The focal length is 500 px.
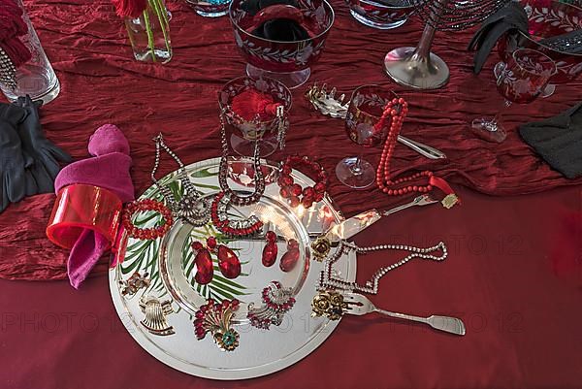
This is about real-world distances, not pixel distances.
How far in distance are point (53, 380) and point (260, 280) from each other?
244mm

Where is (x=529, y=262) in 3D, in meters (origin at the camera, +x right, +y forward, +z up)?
(0.31, 0.66, -0.09)

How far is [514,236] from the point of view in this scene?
0.69 metres

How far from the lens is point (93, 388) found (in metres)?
0.52

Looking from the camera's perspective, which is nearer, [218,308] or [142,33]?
[218,308]

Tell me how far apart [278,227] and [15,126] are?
40 cm

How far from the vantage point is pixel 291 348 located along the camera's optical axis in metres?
0.56

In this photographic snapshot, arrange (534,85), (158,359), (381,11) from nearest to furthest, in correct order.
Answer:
1. (158,359)
2. (534,85)
3. (381,11)

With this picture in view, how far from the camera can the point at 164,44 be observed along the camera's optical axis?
841 mm

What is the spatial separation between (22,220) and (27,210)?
1 centimetres

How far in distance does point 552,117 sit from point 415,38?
281 millimetres

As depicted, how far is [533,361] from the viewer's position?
1.92 ft

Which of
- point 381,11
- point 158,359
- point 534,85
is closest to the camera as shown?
point 158,359

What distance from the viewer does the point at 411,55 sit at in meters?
0.88

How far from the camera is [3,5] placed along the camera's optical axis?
679mm

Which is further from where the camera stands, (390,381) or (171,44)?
(171,44)

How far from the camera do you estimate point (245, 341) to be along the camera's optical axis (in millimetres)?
559

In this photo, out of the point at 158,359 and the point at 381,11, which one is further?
the point at 381,11

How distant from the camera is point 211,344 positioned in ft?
1.82

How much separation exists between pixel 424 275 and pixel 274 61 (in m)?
0.38

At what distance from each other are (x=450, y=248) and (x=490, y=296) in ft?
0.25

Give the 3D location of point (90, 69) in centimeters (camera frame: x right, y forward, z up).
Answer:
(-33, 82, 20)

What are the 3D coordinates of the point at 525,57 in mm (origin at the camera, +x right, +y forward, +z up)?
(364, 779, 212)
